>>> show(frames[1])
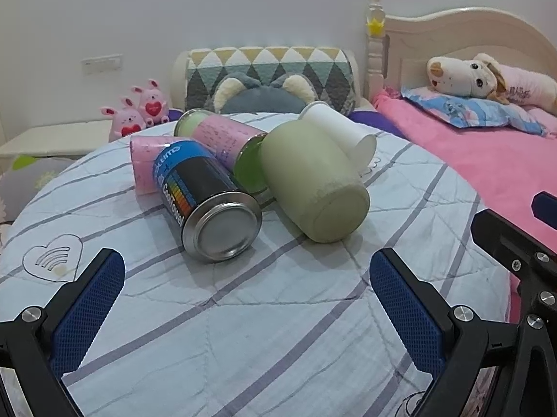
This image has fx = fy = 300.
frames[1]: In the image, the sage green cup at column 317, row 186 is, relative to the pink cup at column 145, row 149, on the right.
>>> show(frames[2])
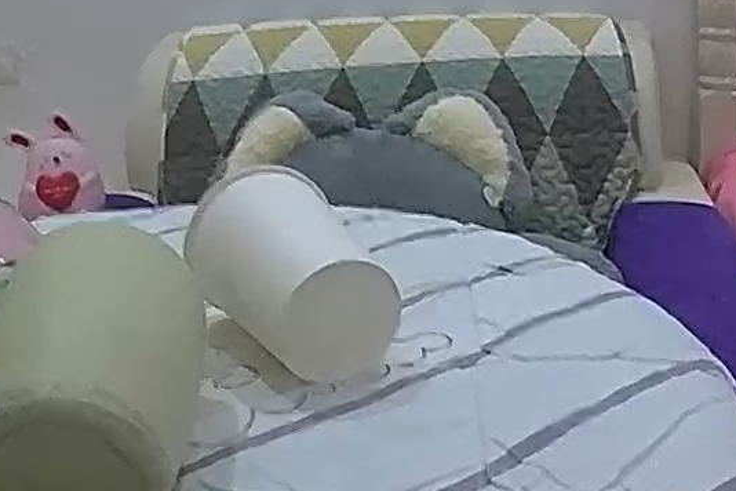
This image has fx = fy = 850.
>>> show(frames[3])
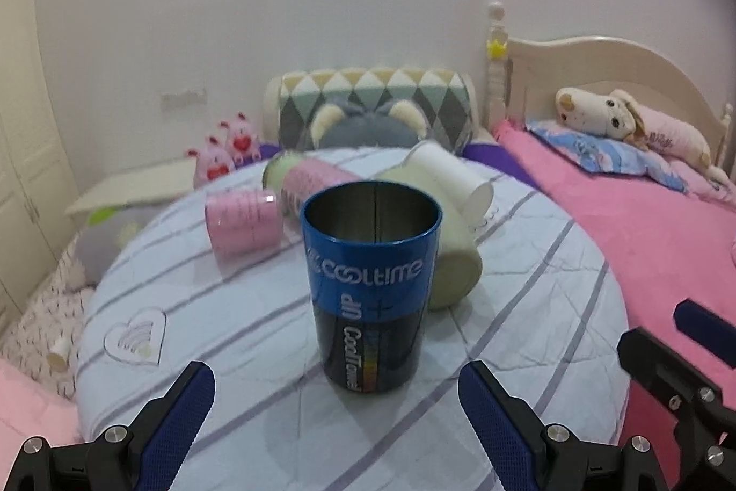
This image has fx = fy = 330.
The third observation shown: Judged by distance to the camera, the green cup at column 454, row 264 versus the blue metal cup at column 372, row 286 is farther.
